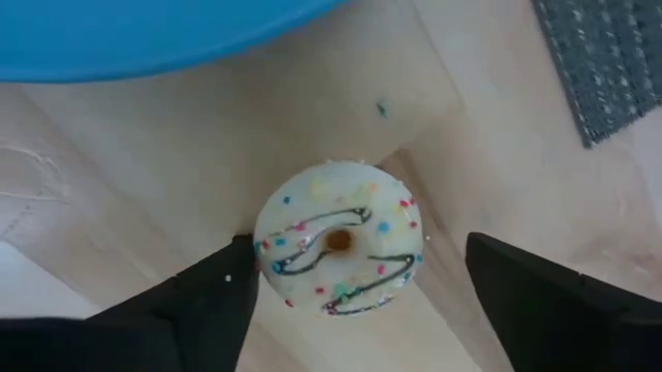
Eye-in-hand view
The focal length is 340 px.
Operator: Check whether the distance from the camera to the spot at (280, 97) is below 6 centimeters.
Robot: nope
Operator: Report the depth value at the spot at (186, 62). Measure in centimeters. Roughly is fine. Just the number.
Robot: 6
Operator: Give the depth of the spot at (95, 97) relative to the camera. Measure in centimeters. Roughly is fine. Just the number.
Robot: 8
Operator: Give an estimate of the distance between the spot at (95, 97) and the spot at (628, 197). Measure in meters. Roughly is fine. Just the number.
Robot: 0.16
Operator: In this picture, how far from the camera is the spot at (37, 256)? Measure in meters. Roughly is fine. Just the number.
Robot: 0.09
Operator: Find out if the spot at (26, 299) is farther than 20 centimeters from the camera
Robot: nope
